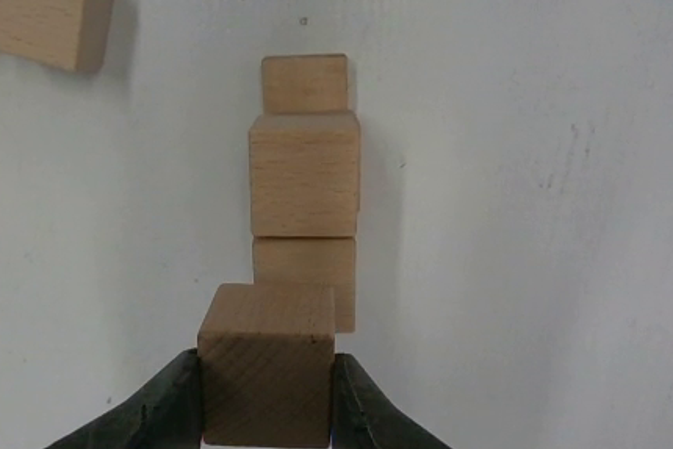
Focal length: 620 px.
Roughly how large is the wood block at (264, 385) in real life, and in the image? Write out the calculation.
Real span ~ 3.9 cm
Edge pixels: (263, 446), (267, 285)
Span in the image = sqrt((267 - 263)**2 + (446 - 285)**2) = 161 px
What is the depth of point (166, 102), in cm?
23.2
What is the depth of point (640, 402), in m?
0.280
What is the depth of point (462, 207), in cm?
24.6
